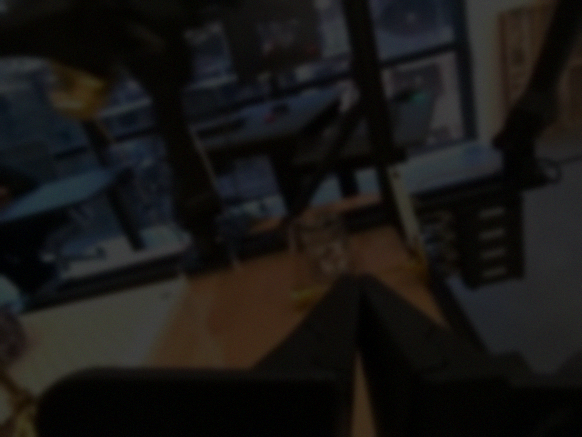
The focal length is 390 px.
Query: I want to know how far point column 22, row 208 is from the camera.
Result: Approximately 2.16 m.
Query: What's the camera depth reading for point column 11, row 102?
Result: Around 3.34 m.
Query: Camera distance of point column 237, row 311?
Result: Close to 0.61 m.
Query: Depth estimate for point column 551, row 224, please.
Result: Around 2.01 m.
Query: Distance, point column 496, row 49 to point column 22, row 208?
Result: It comes to 3.46 m.
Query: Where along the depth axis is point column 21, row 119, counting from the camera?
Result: Roughly 3.39 m from the viewpoint.
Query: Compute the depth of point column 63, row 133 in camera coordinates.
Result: It's about 3.45 m away.
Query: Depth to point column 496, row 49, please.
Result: The camera is 3.05 m from point column 496, row 49.
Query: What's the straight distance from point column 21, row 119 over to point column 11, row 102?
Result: Estimated: 0.14 m.
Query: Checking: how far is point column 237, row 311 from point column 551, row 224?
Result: About 2.04 m apart.
